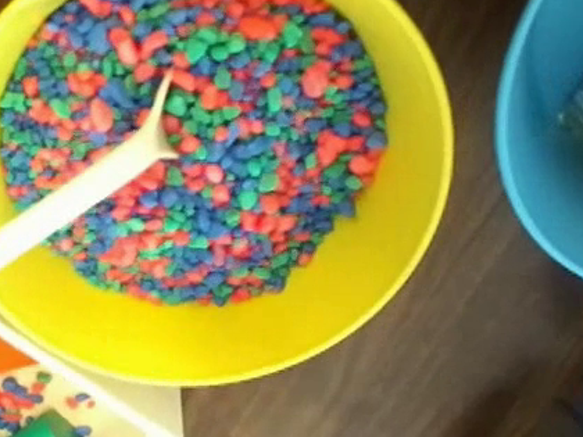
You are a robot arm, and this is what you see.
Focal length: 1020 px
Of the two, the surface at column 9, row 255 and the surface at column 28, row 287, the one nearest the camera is the surface at column 9, row 255.
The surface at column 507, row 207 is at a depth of 46 centimeters.
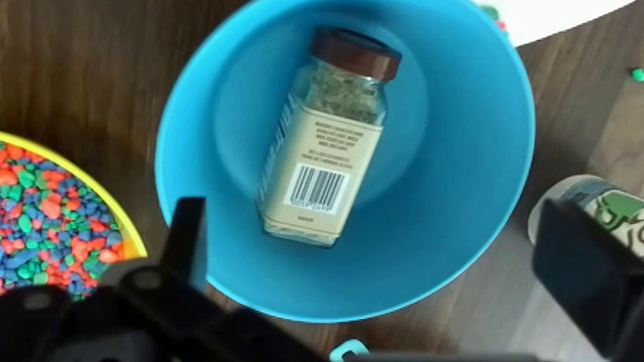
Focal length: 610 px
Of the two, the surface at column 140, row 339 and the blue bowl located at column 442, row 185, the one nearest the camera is the surface at column 140, row 339.
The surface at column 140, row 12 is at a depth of 30 centimeters.
